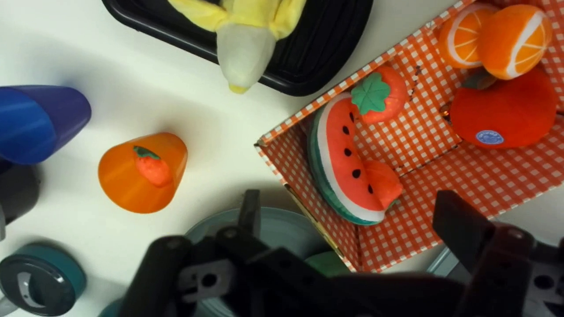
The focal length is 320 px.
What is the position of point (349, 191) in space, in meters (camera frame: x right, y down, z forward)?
(0.061, 0.030, 0.300)

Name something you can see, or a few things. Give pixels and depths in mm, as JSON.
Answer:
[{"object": "checked box", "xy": [414, 229], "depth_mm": 327}, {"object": "red apple", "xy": [502, 110], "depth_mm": 274}, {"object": "watermelon", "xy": [341, 163], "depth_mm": 301}, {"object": "leafy red fruit", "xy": [381, 94], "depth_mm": 296}]

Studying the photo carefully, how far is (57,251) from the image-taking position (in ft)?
1.517

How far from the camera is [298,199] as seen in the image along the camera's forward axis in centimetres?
29.5

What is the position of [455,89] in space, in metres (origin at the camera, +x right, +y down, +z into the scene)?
(0.180, -0.074, 0.339)

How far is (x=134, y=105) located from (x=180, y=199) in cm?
12.9

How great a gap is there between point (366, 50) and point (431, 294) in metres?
0.294

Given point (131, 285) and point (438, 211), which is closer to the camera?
point (131, 285)

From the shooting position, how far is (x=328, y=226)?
0.314 metres

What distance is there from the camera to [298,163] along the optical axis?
32.4cm

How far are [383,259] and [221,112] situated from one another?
0.238 meters

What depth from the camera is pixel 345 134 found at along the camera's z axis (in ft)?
1.020

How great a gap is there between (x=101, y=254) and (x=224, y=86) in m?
0.313

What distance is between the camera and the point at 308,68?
1.133ft

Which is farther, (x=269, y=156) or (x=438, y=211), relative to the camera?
(x=269, y=156)

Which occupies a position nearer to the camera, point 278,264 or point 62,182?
point 278,264

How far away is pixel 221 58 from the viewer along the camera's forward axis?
11.00 inches

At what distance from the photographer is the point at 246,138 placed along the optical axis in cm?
38.3
